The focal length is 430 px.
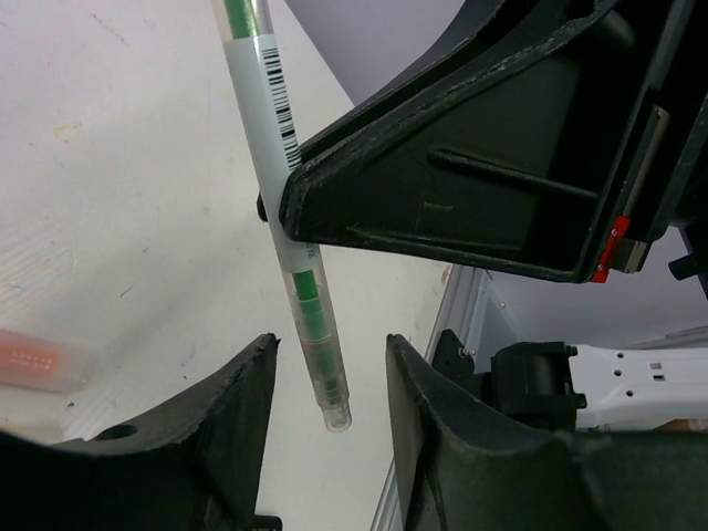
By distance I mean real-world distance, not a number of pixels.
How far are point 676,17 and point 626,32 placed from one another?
0.011 metres

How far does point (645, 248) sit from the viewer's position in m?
0.117

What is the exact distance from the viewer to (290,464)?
32.0 cm

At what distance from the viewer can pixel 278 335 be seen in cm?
35.0

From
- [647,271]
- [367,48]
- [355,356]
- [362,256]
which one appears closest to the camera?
[355,356]

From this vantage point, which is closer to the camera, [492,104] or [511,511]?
[511,511]

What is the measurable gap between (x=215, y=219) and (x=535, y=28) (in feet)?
0.935

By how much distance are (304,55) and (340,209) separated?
48.4 cm

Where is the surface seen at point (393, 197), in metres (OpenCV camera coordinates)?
(0.007, -0.016, 0.097)

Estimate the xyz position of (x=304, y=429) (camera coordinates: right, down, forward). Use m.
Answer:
(-0.044, 0.127, 0.340)

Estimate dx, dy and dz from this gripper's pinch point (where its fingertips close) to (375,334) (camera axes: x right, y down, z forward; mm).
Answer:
(23, 44, 299)

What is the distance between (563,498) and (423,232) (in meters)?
0.077

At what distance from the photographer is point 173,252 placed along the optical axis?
301 millimetres

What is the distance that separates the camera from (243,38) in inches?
3.01

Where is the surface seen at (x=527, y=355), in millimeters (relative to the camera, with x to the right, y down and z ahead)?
(155, 81, 401)

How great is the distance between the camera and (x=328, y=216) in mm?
91

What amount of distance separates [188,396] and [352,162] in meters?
0.061

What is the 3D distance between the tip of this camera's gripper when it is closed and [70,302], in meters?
0.183

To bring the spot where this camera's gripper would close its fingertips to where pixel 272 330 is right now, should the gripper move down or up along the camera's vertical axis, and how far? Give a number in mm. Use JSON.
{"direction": "down", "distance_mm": 25}

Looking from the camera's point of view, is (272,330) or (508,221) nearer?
(508,221)

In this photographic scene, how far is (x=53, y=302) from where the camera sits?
0.236 metres

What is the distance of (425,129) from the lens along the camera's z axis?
9.5 cm

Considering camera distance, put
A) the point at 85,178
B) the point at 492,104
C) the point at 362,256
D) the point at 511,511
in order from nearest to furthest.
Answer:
the point at 511,511 → the point at 492,104 → the point at 85,178 → the point at 362,256

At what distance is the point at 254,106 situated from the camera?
3.22 inches

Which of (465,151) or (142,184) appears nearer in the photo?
(465,151)

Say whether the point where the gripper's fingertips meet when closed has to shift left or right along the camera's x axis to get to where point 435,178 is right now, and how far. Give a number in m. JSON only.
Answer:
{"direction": "right", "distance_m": 0.026}

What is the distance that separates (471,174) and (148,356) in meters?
0.240
